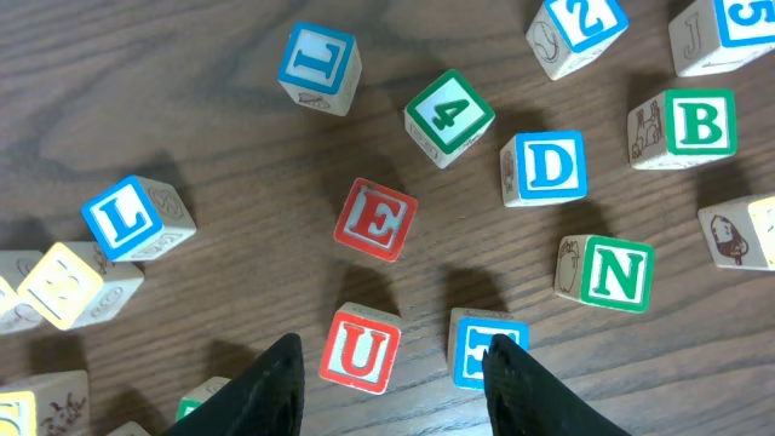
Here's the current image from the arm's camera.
Which way to the yellow block at (x=61, y=285) from the tool tip, left or right? -> Left.
Say whether the blue block at (x=125, y=223) is left of the gripper. Reply YES or NO. -> YES.
Along the gripper's pointing direction, would the yellow block at (x=61, y=285) lie beyond a 3 centimetres advance? Reply YES or NO. -> YES.
